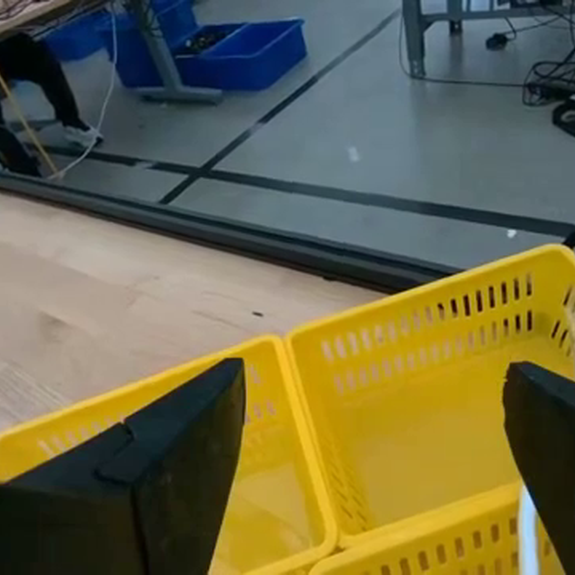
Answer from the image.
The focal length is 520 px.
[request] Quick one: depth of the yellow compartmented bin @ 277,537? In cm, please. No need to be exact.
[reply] Roughly 25 cm from the viewpoint.
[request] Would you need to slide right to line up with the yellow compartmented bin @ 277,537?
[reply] no
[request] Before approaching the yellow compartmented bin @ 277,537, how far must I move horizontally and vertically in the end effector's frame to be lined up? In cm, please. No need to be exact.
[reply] Move 3 cm left and 14 cm down.
